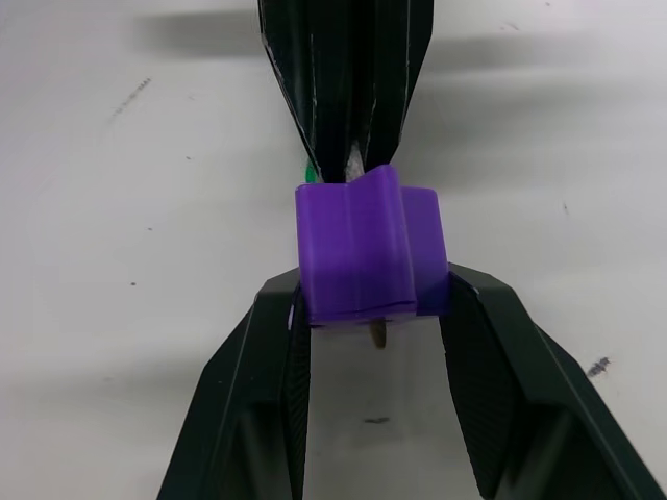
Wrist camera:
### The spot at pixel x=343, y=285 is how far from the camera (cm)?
7.9 cm.

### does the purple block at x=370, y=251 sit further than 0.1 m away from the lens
No.

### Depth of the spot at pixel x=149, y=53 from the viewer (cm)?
13.1 cm.

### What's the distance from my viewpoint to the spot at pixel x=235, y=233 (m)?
0.112 m.

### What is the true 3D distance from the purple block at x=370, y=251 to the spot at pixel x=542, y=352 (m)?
0.033 m.

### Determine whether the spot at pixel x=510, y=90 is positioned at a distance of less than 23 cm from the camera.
Yes.

